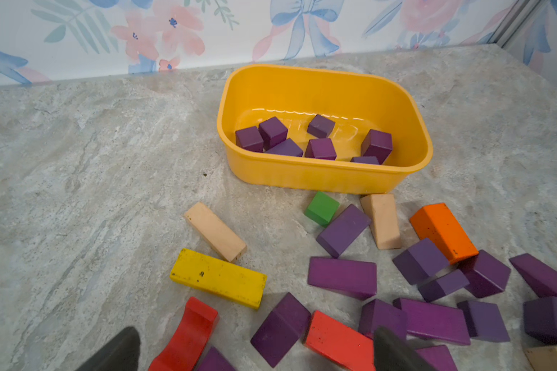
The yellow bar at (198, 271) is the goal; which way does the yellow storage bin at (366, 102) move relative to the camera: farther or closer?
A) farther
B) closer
B)
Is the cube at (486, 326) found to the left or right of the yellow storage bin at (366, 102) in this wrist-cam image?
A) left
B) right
B)
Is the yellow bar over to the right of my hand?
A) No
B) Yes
A)
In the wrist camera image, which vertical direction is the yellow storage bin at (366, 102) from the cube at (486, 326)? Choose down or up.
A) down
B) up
B)
